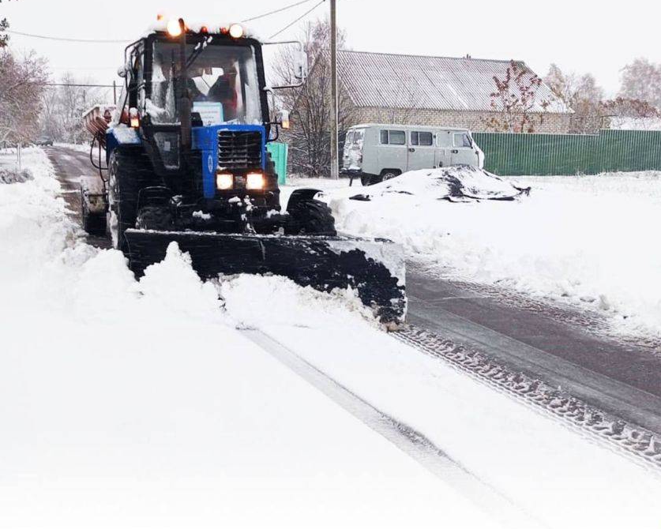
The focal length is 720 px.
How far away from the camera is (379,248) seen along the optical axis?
5.82 m

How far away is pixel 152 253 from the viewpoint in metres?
5.72

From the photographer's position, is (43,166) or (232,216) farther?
(43,166)

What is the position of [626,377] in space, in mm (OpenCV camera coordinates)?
(1900, 722, 4575)

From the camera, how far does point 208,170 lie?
6.93m

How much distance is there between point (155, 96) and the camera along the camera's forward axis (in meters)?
7.33

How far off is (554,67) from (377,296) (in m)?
74.7

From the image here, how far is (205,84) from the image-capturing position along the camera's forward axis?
7460mm

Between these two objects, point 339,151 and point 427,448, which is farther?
point 339,151

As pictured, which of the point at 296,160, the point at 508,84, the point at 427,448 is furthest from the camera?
the point at 508,84

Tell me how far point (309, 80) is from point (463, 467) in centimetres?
2640

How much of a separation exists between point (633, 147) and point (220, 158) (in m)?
29.5

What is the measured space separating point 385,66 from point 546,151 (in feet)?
43.5

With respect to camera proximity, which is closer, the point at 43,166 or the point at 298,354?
the point at 298,354

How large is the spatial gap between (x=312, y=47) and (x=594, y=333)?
32.0 metres

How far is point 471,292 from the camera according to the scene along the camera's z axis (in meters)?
7.13

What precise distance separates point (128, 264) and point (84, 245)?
115 inches

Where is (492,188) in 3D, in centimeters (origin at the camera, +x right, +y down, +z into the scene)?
(359, -169, 1580)

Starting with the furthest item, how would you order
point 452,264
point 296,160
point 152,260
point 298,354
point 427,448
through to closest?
point 296,160
point 452,264
point 152,260
point 298,354
point 427,448

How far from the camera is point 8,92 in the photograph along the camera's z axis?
28.6m

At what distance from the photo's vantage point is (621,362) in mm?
4908

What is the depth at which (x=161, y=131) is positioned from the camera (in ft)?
23.8

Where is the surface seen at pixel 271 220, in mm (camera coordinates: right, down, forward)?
(-598, -443, 7245)
